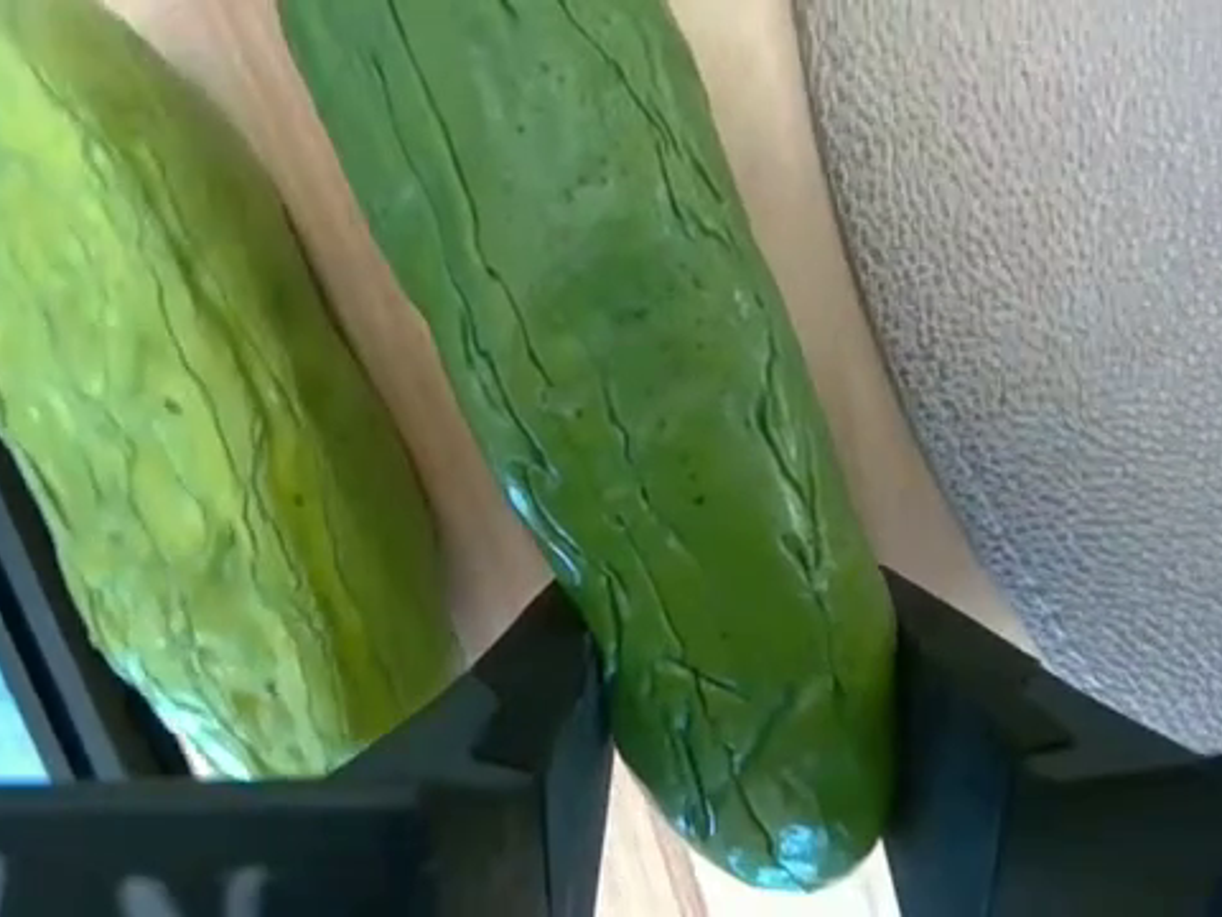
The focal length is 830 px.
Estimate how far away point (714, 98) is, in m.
0.092
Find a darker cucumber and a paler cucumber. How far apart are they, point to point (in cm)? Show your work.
Darker cucumber: at (655, 434), depth ~ 7.3 cm
Paler cucumber: at (123, 411), depth ~ 8.8 cm
Offset in the image plane ~ 5.7 cm
Depth offset = 8.8 - 7.3 = 1.5 cm
Straight-line distance = sqrt(offset in the image plane**2 + depth offset**2) = sqrt(5.7**2 + 1.5**2) = 5.9 cm
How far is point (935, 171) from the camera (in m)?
0.087
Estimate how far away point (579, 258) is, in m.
0.071
